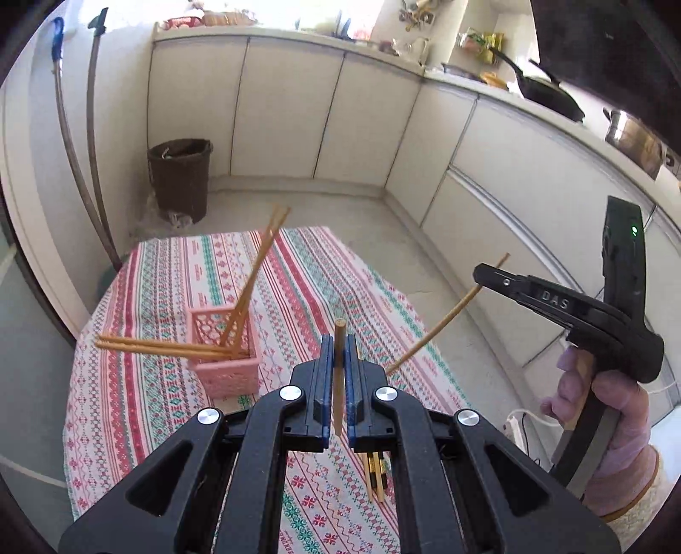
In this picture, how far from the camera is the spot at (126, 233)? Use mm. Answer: Estimated at 692 millimeters.
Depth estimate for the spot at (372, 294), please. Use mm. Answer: It's about 492 millimeters away.
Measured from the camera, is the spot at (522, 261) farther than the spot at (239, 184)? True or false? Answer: false
